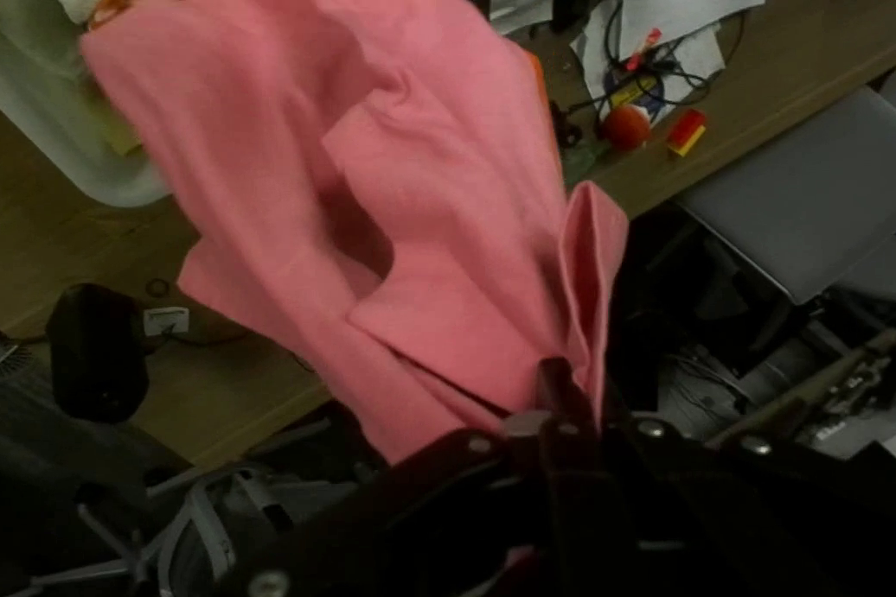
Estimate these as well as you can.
[request] Give me the longest visible dimension of the black speaker. (in centimetres) Roughly is fine.
[reply] 20 cm
[request] distance from camera to the black speaker in centimetres? Roughly is fine.
[reply] 86 cm
